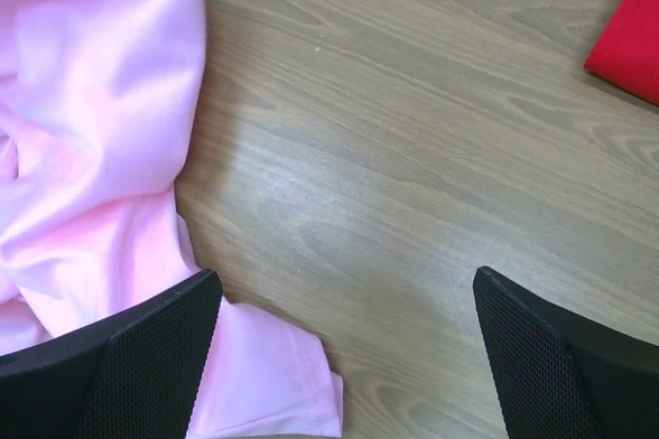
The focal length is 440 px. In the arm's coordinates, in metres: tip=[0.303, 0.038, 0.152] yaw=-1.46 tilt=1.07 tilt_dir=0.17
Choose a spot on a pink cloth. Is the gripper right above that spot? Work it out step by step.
Pink cloth: at (103, 24)
Spot straight below the gripper: (375, 291)
Gap right in the picture ≈ -0.154 m
Gap up in the picture ≈ 0.157 m
Picture right, in the arm's axes = (cos(yaw), sin(yaw)) = (cos(-1.46), sin(-1.46)) = (0.111, -0.994)
Picture up, in the arm's axes = (-sin(yaw), cos(yaw)) = (0.994, 0.111)
Move = gap right × picture right + gap up × picture up = -0.154 × (0.111, -0.994) + 0.157 × (0.994, 0.111) = (0.139, 0.171) m
New position = tip + move = (0.303, 0.038) + (0.139, 0.171) = (0.442, 0.209) m
Distance to move = √(0.139² + 0.171²) = 0.220 m
Lined up (within 0.02 m)? 0.220 ≥ 0.02, so no
